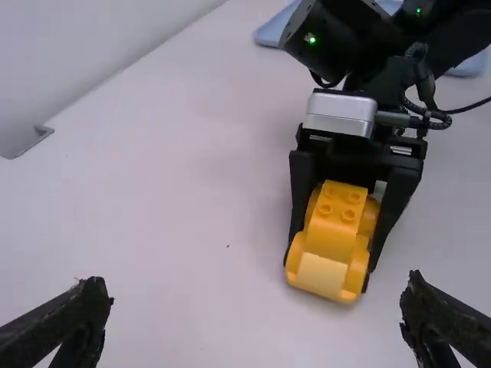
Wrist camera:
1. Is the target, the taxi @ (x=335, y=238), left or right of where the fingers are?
Right, that's it.
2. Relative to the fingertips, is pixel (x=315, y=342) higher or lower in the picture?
In the picture, pixel (x=315, y=342) appears lower than the fingertips.
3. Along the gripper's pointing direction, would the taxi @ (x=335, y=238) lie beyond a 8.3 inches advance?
no
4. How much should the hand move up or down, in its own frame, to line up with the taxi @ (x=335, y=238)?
You'd move 1.9 inches down.
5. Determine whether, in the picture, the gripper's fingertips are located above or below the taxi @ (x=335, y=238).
The gripper's fingertips appear below the taxi @ (x=335, y=238) in the picture.
